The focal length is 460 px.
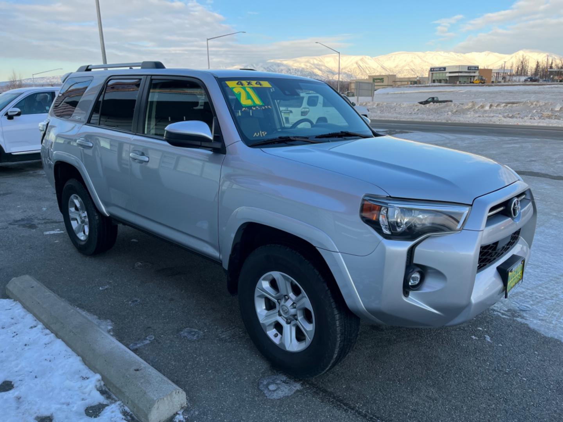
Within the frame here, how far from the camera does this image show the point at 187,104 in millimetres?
3627

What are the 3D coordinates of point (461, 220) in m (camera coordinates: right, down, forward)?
(0.93, 0.05, 2.35)

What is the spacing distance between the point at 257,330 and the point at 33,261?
3067mm

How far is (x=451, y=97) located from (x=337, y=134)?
164 feet

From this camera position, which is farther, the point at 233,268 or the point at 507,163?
the point at 507,163

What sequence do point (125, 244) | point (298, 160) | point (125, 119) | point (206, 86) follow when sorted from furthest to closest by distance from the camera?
point (125, 244)
point (125, 119)
point (206, 86)
point (298, 160)

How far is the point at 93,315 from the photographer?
145 inches

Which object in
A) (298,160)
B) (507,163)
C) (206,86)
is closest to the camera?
(298,160)

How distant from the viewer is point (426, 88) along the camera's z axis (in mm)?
74750

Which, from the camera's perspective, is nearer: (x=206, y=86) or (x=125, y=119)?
(x=206, y=86)

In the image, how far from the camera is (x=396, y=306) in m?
2.37

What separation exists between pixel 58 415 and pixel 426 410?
6.63ft

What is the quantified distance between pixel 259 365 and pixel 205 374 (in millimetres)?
355

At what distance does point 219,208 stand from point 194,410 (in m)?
1.27

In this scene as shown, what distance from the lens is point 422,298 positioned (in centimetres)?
236

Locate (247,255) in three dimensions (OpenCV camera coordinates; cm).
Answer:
(-23, 31, 315)

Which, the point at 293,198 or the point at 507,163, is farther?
the point at 507,163

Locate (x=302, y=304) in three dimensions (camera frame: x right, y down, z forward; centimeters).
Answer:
(12, 56, 272)

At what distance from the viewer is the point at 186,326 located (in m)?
3.52

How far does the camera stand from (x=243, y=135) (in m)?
3.14

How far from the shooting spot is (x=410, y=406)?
262 centimetres

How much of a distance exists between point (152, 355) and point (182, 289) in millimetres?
1103

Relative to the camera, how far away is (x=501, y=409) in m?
2.59
